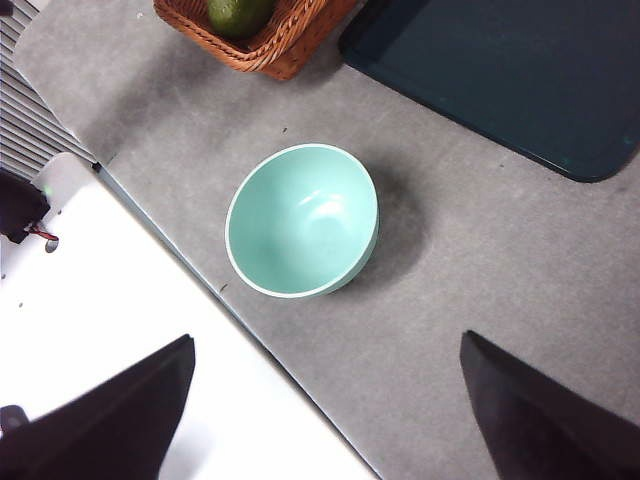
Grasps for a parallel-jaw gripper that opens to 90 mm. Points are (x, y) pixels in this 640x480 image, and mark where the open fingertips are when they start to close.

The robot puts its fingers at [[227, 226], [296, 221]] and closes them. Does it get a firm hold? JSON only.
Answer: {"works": true}

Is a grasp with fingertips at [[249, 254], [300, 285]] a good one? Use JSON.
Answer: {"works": false, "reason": "too_narrow"}

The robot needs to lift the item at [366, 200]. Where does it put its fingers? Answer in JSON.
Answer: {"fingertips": [[297, 333], [302, 232]]}

